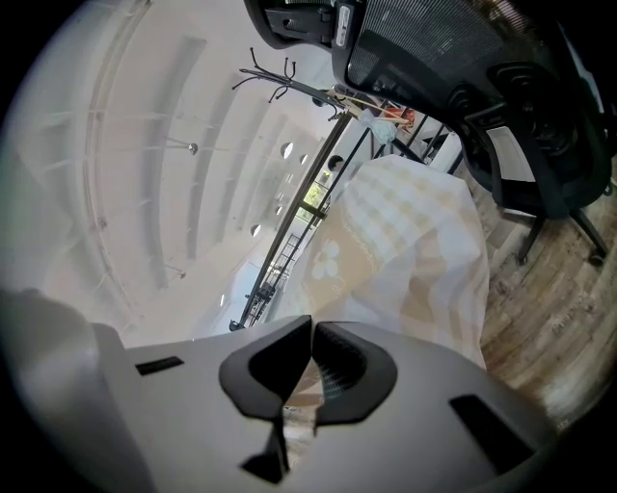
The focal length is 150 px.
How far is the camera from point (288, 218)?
90.6 centimetres
